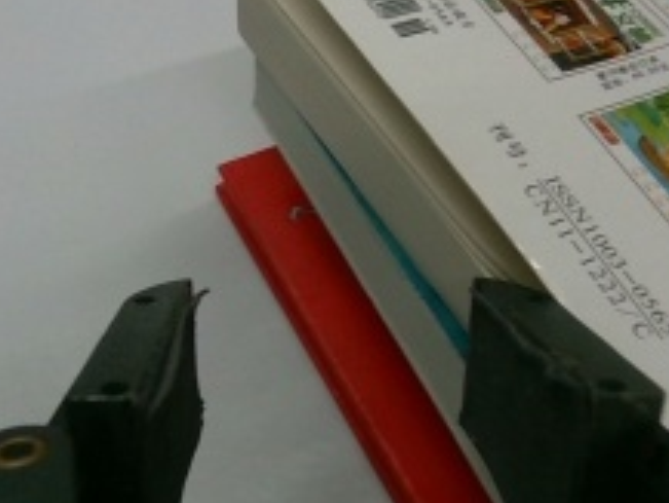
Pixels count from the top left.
[request] What is the true 3D distance from the surface at 356,63 to the surface at 195,257?
Options: 112 mm | 68 mm
[reply] 68 mm
[request] By how much does the camera's distance to the surface at 279,365 exceed its distance to the surface at 356,63?
Options: 22 mm | 88 mm | 45 mm | 11 mm
[reply] 22 mm
[request] how far away is the surface at 109,495 from the camera in this shot
Options: 71 mm | 48 mm
[reply] 71 mm
[request] What is the depth value of the surface at 457,387?
Options: 184 mm | 58 mm | 103 mm
[reply] 103 mm
[request] Compute the depth of the surface at 75,325 in camera coordinates.
Options: 161 mm | 44 mm | 85 mm
[reply] 161 mm
